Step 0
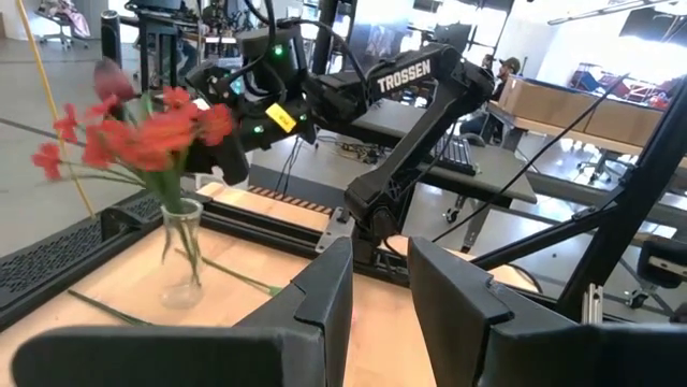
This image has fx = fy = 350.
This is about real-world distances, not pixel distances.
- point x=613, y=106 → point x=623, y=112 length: 2.4 in.
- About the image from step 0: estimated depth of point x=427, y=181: 42.8 in.
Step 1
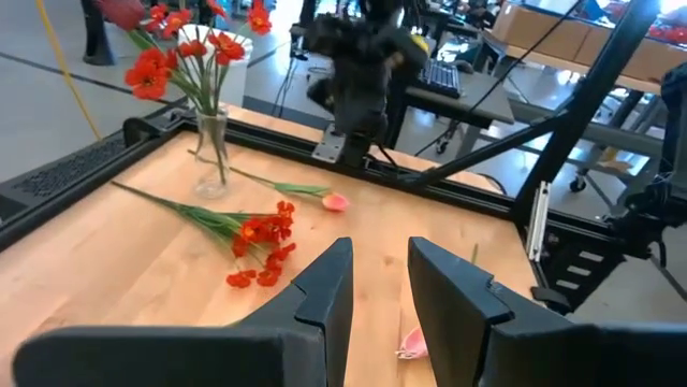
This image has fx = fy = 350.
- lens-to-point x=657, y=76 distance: 80.9 in.
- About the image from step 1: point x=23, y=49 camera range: 119.8 in.
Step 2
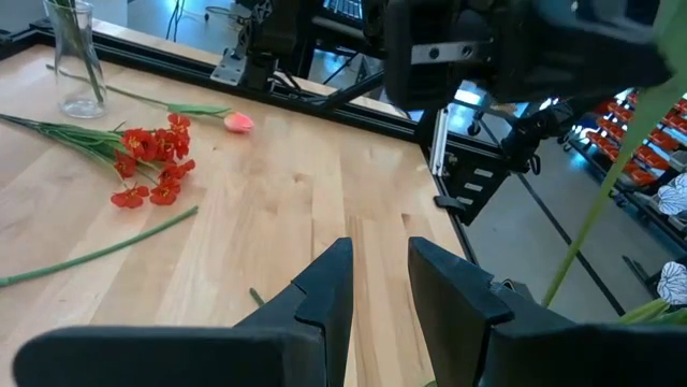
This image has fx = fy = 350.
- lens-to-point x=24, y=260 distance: 12.3 in.
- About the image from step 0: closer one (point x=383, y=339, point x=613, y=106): Point x=383, y=339.
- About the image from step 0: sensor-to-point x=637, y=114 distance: 75.0 in.
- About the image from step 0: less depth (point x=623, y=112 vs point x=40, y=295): Point x=40, y=295.
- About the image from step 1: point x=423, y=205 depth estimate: 27.6 in.
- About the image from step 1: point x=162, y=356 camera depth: 1.4 in.
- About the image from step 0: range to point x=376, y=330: 20.1 in.
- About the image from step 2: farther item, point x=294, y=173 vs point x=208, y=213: Point x=294, y=173.
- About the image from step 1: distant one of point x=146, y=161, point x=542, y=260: Point x=542, y=260.
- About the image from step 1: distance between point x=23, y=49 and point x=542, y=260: 167.2 in.
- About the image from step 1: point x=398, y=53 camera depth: 16.0 in.
